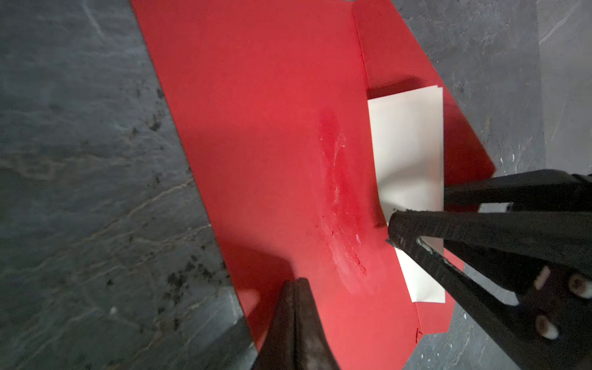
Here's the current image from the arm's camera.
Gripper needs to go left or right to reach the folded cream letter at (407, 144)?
Looks like right.

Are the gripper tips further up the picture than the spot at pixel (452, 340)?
Yes.

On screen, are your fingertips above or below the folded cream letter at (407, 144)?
The fingertips appear below the folded cream letter at (407, 144) in the shot.

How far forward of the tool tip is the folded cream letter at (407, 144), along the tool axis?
Around 52 mm to go.

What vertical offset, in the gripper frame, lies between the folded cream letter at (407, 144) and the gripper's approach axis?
49 mm up in the wrist view.

